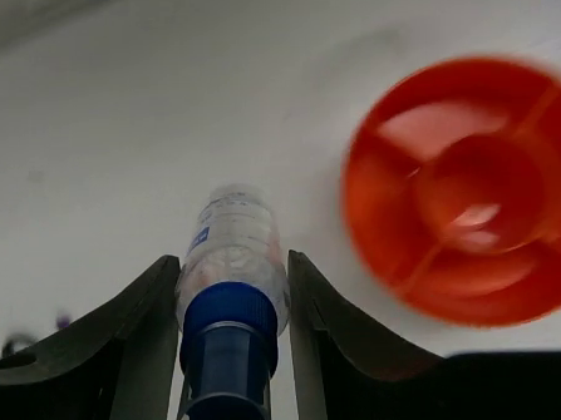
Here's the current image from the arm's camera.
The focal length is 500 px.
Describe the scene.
A clear bottle with a blue cap is between the dark fingers of a gripper, above a pale surface. To the right is a round, divided orange-red dish. A small dark object is partly visible at the lower left.
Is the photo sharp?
No, it is blurry and rather dimly lit.
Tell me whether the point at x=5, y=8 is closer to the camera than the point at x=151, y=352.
no
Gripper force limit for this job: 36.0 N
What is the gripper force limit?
36.0 N
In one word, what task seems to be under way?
Grasping
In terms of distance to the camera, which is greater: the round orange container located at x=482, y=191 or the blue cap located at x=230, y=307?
the round orange container
